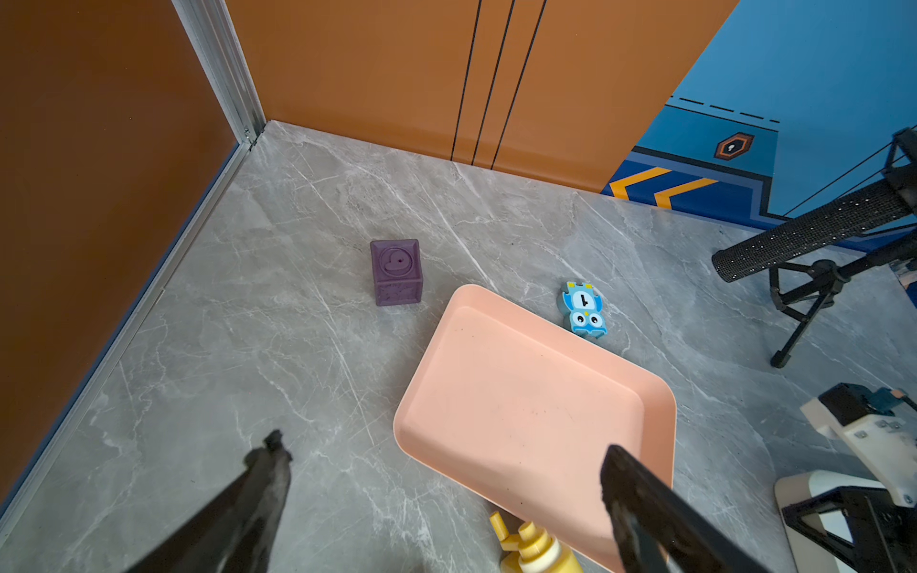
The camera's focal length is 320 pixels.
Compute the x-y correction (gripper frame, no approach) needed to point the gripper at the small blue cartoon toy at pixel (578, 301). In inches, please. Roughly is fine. Shift 7 in to the right and 5 in down.
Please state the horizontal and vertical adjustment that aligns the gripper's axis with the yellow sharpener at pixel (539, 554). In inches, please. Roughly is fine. The alignment correction needed for the yellow sharpener at pixel (539, 554) in the end effector's frame is 3 in to the right and 7 in down.
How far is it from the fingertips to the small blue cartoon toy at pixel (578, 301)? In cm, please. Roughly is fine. approx 36 cm
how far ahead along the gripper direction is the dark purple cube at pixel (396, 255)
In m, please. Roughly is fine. I'd say 0.28 m.
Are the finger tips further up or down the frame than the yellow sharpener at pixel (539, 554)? The finger tips are further up in the frame.
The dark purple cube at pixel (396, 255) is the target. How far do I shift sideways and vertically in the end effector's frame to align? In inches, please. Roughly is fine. The sideways and vertical offset from the gripper's axis to the dark purple cube at pixel (396, 255) is 2 in to the left and 2 in down.
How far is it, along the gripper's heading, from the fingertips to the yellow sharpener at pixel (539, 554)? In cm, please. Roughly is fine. About 6 cm along the axis.
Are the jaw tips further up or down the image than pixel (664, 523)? In the image, the jaw tips appear further up.
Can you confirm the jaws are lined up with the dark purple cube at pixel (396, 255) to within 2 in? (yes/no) No
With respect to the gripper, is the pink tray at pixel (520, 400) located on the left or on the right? My answer: right.
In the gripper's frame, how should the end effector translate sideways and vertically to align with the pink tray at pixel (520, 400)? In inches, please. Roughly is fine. Aligning the claw with the pink tray at pixel (520, 400) in the gripper's frame takes 3 in to the right and 7 in down.
